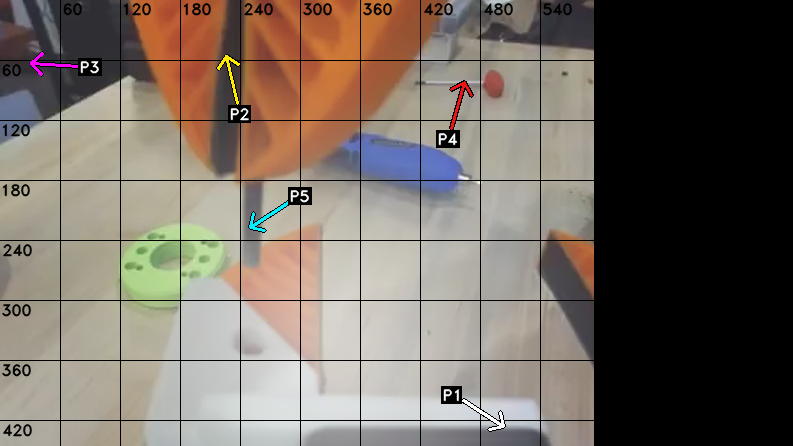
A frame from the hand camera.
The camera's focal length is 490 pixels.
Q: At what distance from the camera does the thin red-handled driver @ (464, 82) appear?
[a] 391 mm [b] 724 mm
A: b
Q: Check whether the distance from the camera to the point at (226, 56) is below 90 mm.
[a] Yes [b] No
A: b
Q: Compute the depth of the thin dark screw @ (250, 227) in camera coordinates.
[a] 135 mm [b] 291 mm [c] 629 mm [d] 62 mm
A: a
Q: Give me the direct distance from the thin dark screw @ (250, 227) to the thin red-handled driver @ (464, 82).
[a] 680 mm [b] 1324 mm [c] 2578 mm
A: a
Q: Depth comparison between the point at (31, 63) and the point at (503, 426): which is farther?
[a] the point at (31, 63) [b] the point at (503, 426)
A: a
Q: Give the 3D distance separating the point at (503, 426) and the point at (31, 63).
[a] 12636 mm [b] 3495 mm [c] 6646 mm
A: b
